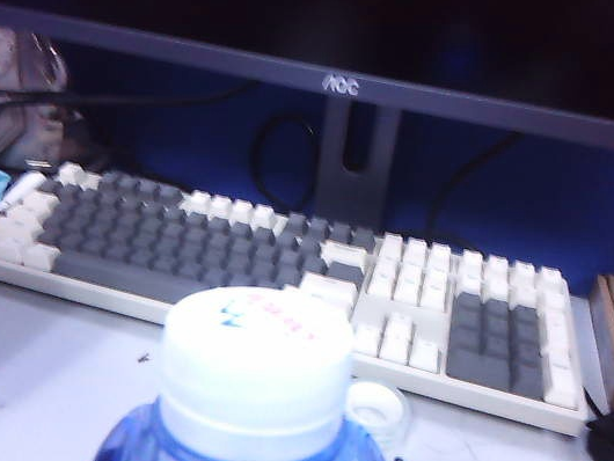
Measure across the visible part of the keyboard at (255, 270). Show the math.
Physical size ≈ 43.2 cm
Opposite edges: (12, 205), (577, 356)
Size in pixels = √((577 - 12)² + (356 - 205)²) = 585 px
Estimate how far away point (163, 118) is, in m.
0.556
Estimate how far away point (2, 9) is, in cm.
39.1
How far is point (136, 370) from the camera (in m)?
0.342
